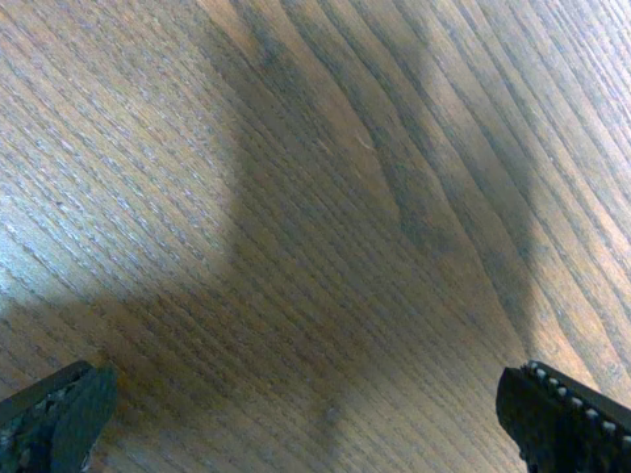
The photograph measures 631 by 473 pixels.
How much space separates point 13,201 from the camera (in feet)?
0.308

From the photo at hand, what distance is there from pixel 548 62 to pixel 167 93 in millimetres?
135

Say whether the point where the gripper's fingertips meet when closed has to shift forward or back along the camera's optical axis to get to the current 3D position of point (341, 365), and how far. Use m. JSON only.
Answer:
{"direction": "forward", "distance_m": 0.027}

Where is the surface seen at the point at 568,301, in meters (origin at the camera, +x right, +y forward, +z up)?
(0.092, 0.156, -0.024)

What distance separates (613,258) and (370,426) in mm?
117

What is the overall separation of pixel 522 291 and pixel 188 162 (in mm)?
117

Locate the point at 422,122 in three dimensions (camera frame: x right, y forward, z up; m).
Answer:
(0.034, 0.135, 0.036)

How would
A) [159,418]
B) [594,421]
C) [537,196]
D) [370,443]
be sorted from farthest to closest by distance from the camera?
[537,196]
[370,443]
[159,418]
[594,421]

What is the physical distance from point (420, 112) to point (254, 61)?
54mm

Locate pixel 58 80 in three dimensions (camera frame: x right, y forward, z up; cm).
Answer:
(-6.0, 9.8, 3.6)

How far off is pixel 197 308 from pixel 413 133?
0.083 metres

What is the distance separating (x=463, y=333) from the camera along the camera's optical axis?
0.138m

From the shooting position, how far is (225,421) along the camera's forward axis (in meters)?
0.110

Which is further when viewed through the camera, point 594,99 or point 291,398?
point 594,99

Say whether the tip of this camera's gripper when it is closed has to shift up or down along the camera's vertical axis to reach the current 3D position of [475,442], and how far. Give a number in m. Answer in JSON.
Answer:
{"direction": "down", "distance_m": 0.033}

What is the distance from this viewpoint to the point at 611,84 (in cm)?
16.8

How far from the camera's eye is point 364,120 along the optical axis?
0.417 ft

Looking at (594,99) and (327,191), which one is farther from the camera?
(594,99)

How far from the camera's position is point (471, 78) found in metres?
0.142

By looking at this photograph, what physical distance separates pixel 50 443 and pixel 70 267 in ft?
0.126

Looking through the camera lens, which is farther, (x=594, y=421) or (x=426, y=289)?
(x=426, y=289)

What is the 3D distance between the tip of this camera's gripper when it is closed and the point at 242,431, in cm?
2.9

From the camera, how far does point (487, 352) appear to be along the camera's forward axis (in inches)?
5.55

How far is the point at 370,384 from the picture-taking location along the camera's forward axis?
125 millimetres

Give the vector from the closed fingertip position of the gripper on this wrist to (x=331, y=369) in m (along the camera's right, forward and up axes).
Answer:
(0.007, 0.026, -0.004)

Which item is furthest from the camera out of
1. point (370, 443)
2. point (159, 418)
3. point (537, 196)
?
point (537, 196)

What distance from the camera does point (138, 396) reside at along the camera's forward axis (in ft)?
0.336
